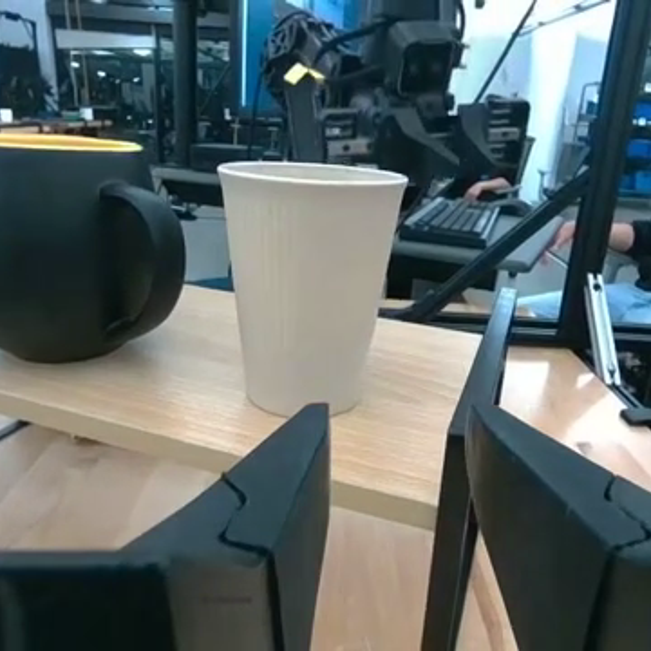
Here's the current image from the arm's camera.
### What is the projected distance from the fingertips to the cup located at (313, 214) along the approach direction in m? No need to be exact.
0.13 meters.

### Along the approach axis only, how far from the fingertips to the dark mug in m? No need to be exact.
0.16 meters.

### Teleop check: in the wrist view, should I jog up or down to line up with the cup located at (313, 214), and how far in m? No need to be exact.
Up by 0.02 meters.

### The gripper should point straight at the dark mug. How far must it move in each in-plane direction in m? No need to be exact.
Left by 0.14 meters, up by 0.00 meters.

